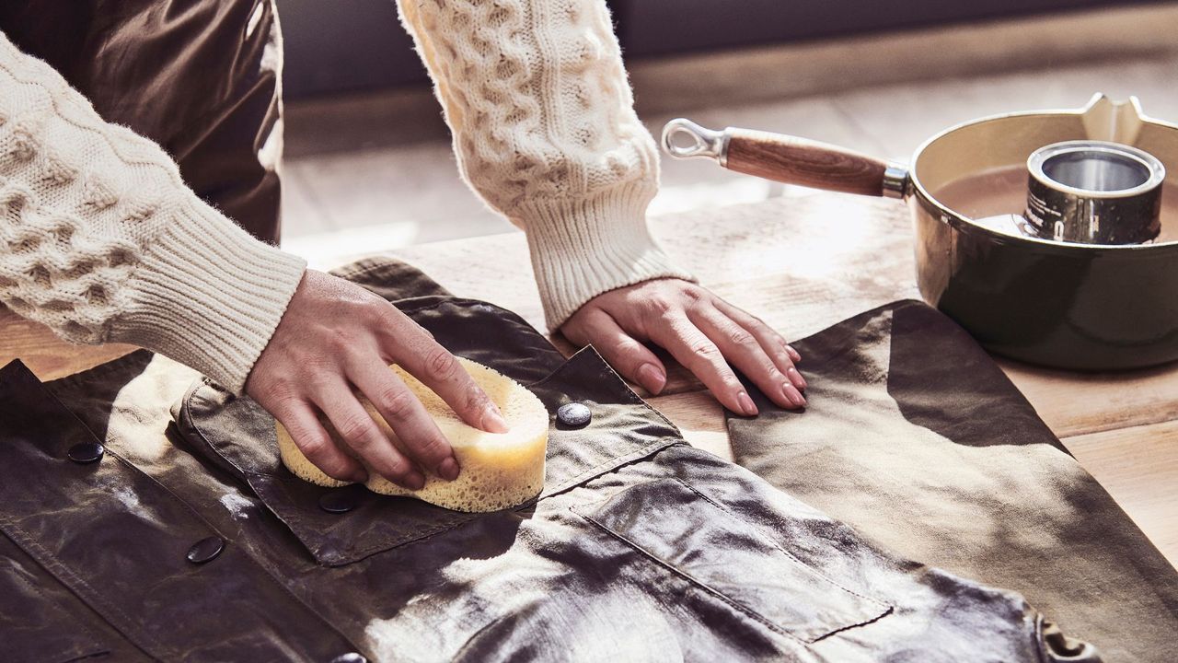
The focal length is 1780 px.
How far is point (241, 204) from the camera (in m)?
1.170
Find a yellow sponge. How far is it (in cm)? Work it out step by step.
Pixel: (472, 447)
Endpoints: (284, 461), (546, 443)
Apparent span = √((546 − 284)² + (461 − 443)²) = 263 px
True span ≈ 13.1 cm
Distance = focal length × true span / apparent span = 1780 × 13.1 / 263 = 88.7 cm
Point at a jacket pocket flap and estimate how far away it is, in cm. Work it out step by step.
Pixel: (731, 559)
Endpoints: (577, 507), (865, 623)
Apparent span = √((865 − 577)² + (623 − 507)²) = 310 px
True span ≈ 14.7 cm
Distance = focal length × true span / apparent span = 1780 × 14.7 / 310 = 84.4 cm
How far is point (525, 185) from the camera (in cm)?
113.2
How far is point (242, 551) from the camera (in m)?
0.850
